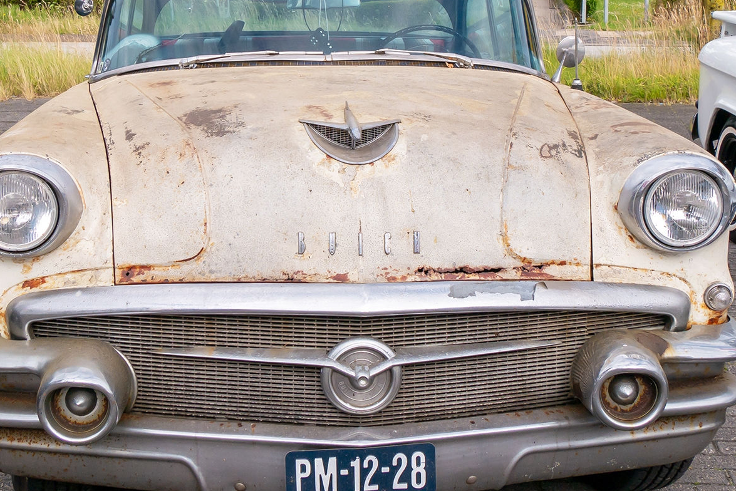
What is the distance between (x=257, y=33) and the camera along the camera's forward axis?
139 inches

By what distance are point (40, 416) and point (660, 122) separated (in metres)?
7.33

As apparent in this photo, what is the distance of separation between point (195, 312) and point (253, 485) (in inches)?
17.7

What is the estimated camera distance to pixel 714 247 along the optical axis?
2.50 meters

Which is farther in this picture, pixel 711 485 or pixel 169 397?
pixel 711 485

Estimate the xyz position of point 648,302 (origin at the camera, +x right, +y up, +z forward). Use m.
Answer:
(0.71, -0.14, 2.34)

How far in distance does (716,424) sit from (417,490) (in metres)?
0.85

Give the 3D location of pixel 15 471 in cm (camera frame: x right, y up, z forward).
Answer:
(-91, -58, 235)

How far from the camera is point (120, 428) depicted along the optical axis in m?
2.23

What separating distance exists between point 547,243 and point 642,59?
861 cm

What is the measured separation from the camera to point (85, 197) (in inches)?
92.6

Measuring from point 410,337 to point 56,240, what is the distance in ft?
3.03

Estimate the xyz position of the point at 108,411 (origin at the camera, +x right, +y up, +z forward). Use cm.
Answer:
(-62, -39, 217)

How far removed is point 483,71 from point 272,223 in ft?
4.48

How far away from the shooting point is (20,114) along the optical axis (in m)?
8.55

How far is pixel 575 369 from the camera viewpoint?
2.32 meters

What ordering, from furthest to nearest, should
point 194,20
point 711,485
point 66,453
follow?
point 194,20
point 711,485
point 66,453

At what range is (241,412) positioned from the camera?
229 cm

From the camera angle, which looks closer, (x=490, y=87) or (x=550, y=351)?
(x=550, y=351)

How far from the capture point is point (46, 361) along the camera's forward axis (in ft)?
7.21

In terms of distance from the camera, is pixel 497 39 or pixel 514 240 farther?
pixel 497 39

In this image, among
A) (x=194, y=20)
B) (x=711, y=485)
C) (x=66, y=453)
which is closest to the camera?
(x=66, y=453)

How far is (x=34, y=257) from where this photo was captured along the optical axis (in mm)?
2315
